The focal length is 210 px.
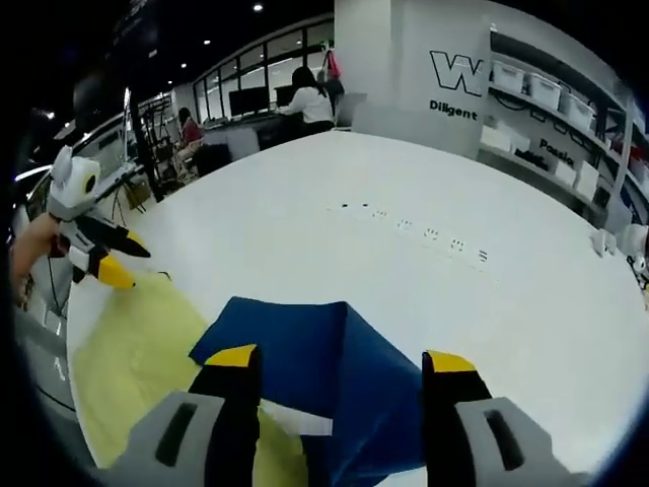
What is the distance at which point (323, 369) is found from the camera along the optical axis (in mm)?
151

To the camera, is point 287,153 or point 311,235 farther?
point 287,153

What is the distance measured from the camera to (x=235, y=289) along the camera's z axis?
217mm

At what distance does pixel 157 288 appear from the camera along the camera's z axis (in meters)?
0.208

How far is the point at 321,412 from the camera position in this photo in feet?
0.417

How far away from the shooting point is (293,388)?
139 mm

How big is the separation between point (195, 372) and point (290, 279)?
14.3 cm

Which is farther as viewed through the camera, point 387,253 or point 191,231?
point 191,231

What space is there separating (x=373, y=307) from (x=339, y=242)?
0.344ft

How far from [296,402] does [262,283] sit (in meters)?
0.133

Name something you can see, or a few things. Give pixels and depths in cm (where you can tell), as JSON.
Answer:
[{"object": "round white table", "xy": [426, 274], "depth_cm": 23.0}, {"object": "blue garment", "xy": [304, 350], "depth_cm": 16.4}, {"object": "yellow cloth", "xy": [142, 345]}]

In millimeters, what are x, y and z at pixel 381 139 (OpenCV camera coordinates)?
(179, -458, 756)

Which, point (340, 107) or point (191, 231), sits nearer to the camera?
point (191, 231)

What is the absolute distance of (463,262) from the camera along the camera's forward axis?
24.3cm

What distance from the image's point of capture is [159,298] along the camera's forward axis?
19.7cm

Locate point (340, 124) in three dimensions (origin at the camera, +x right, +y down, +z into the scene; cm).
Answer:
(3.2, -133.9, 192.0)

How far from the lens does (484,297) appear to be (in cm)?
19.9

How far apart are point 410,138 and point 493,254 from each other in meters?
0.766
